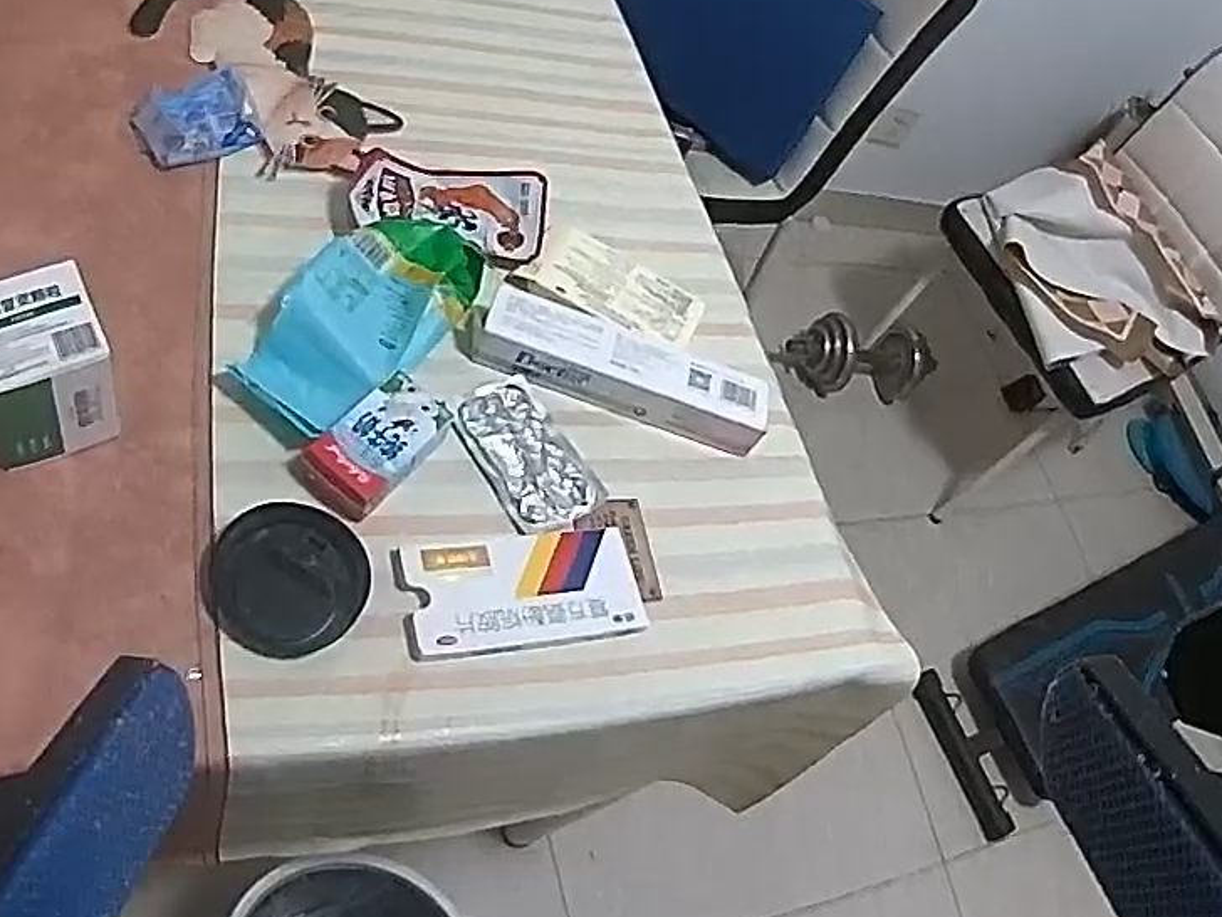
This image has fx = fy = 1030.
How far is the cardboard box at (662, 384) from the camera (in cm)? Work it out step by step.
True size ≈ 21.5 cm
Opposite edges: (477, 316), (768, 424)
Apparent size = √((768 − 477)² + (424 − 316)²) = 310 px
Distance = focal length × true size ÷ apparent size = 1030 × 21.5 ÷ 310 = 71.4 cm
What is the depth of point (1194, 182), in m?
1.60
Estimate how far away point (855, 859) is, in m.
1.31
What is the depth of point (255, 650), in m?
0.53
